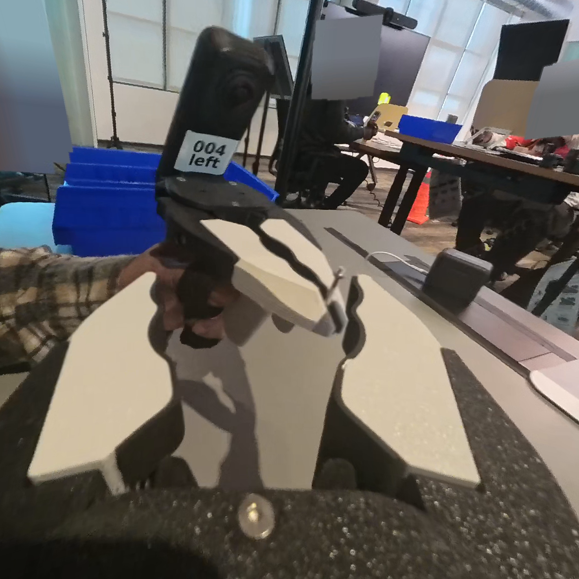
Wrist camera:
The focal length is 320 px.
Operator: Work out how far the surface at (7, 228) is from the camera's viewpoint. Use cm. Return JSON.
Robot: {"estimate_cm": 42.6}
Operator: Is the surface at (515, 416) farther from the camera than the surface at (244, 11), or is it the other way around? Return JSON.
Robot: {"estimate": "surface at (244, 11)"}
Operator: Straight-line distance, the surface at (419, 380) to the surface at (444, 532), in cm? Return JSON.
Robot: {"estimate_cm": 3.5}
